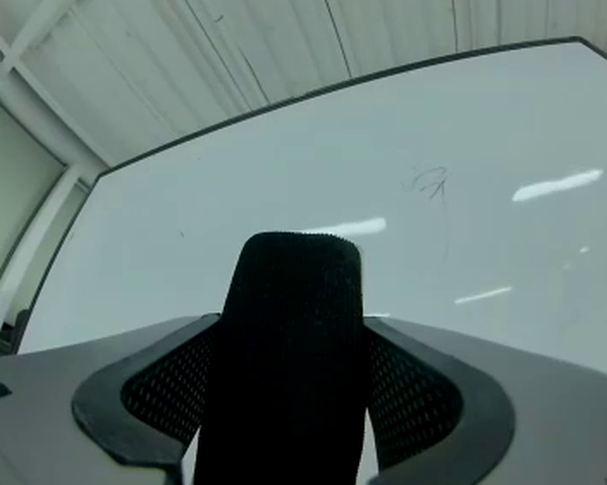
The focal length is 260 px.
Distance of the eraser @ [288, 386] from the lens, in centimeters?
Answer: Its depth is about 9.7 centimeters.
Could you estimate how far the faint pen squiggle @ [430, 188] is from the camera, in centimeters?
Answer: The depth is 25.5 centimeters.
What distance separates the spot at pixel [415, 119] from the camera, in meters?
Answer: 0.305 meters from the camera.
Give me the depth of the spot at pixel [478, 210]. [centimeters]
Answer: Approximately 22.5 centimeters.
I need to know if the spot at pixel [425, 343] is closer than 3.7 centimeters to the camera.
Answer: Nope.
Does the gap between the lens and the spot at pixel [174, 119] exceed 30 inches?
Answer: Yep.
